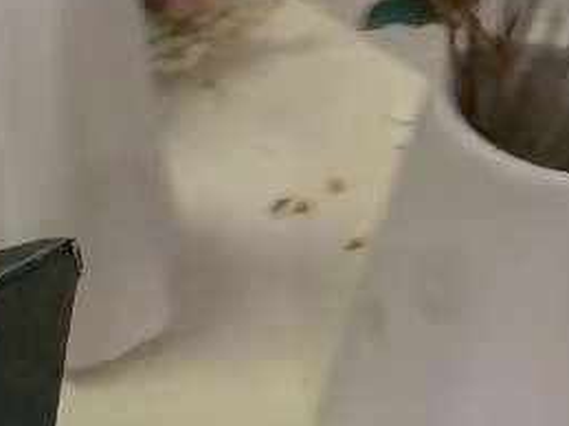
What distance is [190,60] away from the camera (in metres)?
0.443

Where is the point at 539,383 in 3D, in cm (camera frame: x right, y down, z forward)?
(6.0, 4.0, 20.8)

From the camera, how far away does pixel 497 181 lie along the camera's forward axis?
18.9cm

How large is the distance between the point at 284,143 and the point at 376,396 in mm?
190

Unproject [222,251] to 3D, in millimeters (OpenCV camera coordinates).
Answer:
(-25, 15, 348)

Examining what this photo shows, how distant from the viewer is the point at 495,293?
0.198 meters

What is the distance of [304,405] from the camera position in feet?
0.977

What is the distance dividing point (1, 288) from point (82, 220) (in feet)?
0.589

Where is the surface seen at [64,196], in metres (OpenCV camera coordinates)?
(-0.062, -0.005, 0.246)

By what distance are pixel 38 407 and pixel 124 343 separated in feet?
0.676

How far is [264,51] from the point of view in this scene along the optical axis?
1.538ft

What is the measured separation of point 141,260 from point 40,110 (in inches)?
2.60

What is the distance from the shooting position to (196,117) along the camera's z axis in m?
0.416

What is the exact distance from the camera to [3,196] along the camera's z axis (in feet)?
0.806

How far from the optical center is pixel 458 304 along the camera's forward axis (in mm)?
204

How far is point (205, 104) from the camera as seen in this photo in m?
0.425
